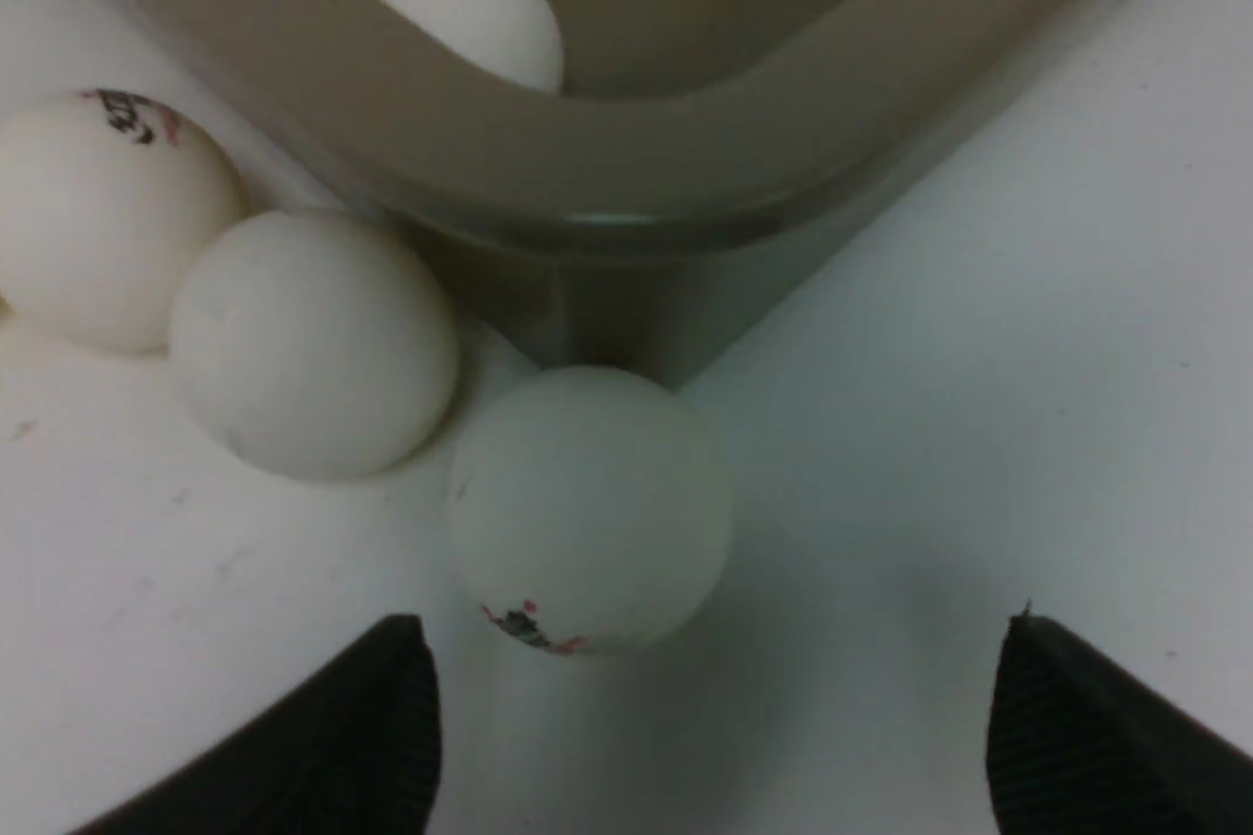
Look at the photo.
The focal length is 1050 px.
1. Can the hand, opened 2 cm, get around the plain ball @ column 311, row 328?
no
2. Please estimate how far the plain ball @ column 311, row 328 lies from the table tennis ball @ column 104, row 187.
4.3 cm
